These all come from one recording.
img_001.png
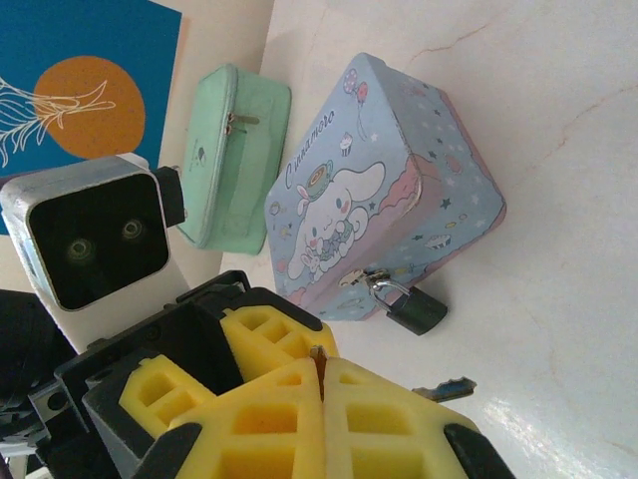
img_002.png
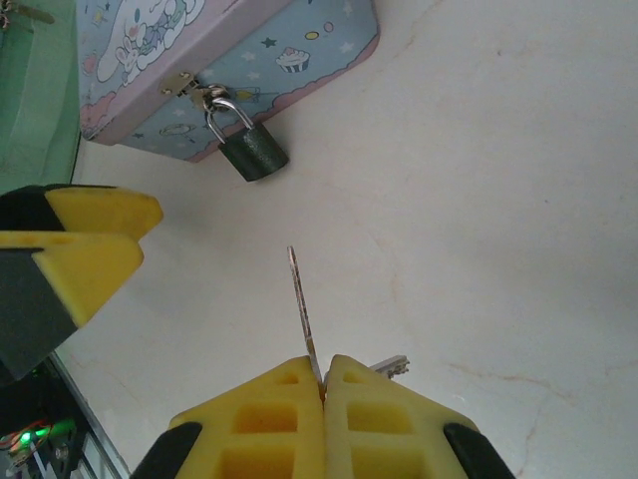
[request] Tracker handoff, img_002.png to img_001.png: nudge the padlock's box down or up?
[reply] down
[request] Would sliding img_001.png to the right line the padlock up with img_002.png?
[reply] no
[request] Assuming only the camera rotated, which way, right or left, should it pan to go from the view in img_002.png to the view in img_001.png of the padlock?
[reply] left
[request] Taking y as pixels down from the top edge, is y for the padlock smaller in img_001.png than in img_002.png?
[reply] no
